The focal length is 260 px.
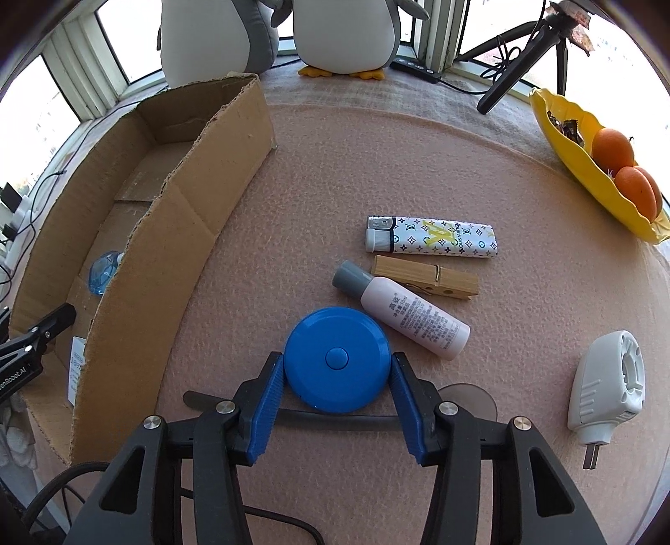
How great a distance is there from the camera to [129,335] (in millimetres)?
88

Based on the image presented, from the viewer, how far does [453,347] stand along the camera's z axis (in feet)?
0.35

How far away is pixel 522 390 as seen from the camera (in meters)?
0.11

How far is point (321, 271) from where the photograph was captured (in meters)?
0.14

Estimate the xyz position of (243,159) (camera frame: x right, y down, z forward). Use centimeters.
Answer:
(-5.9, -8.3, 14.1)

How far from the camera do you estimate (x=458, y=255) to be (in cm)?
13.7

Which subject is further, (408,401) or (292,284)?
(292,284)

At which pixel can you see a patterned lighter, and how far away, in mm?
(436, 239), 133 mm

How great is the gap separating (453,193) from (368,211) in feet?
0.21

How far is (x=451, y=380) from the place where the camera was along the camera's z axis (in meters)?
0.12

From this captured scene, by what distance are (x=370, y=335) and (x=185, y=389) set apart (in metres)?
0.11

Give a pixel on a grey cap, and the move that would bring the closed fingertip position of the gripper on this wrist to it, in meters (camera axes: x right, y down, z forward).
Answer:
[352, 279], offset (0.007, -0.042, -0.007)

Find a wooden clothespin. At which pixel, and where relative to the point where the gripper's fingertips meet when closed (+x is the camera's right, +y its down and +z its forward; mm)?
(428, 277), offset (45, -44, -4)

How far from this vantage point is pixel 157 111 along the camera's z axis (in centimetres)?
15.5

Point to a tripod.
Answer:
[514,70]

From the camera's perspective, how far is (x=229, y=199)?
0.14m

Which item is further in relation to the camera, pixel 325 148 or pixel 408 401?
pixel 325 148

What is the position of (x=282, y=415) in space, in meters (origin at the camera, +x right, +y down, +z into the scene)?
(-0.026, 0.060, 0.114)

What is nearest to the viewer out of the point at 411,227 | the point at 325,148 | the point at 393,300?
the point at 393,300

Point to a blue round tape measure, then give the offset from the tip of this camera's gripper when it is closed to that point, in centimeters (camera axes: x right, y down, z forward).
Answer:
(335, 355), offset (-0.2, -0.9, -2.0)

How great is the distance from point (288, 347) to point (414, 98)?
0.878ft

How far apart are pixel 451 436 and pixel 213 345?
0.12m
